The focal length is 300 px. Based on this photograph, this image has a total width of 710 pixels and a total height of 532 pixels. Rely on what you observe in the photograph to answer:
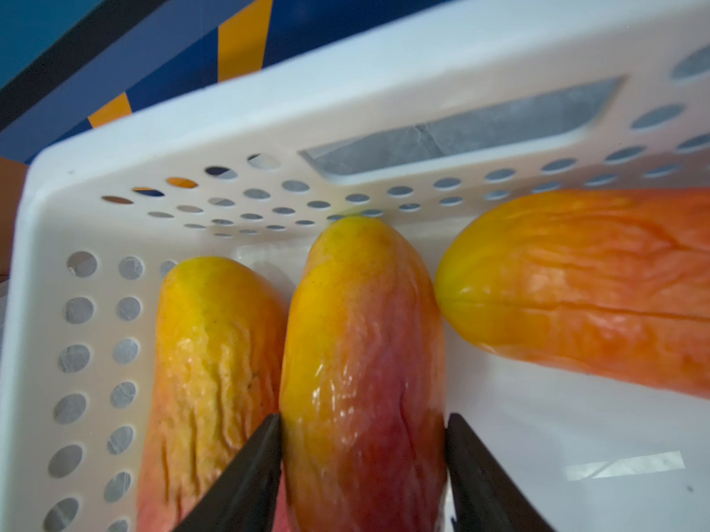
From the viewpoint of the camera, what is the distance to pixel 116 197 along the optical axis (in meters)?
0.102

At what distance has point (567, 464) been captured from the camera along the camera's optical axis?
10.4 centimetres

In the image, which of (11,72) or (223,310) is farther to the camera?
(11,72)

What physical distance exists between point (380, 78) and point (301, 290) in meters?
0.058

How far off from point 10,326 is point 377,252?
0.371 ft

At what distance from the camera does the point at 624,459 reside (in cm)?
9.9

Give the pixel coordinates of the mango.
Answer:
[358,322]

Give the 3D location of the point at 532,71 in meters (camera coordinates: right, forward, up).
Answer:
(0.032, 0.052, 0.033)

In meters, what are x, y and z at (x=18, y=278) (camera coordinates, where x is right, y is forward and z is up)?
(-0.104, 0.096, -0.004)

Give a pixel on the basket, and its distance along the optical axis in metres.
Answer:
(187,138), 0.078 metres

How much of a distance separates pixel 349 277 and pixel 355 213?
35 millimetres

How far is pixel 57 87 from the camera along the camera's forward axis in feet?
0.453

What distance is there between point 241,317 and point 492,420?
0.332 ft

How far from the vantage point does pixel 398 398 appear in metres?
0.076

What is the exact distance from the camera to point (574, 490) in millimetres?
103

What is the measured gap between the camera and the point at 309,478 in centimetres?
7.3

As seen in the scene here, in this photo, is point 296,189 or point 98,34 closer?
point 296,189

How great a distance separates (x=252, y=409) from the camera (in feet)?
0.332
